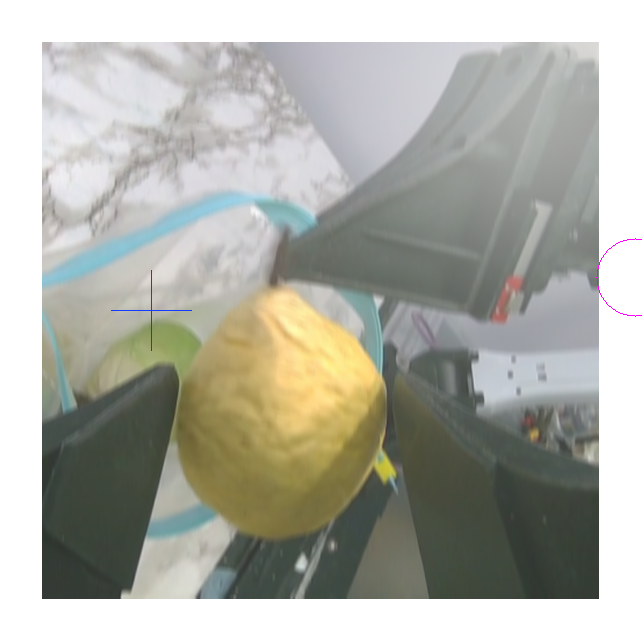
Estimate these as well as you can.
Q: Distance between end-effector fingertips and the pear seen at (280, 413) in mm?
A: 25
